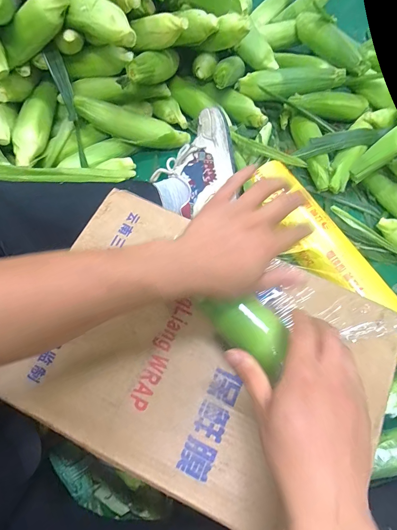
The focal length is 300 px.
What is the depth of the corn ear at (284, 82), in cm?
67.0
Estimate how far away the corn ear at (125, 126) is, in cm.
64.1
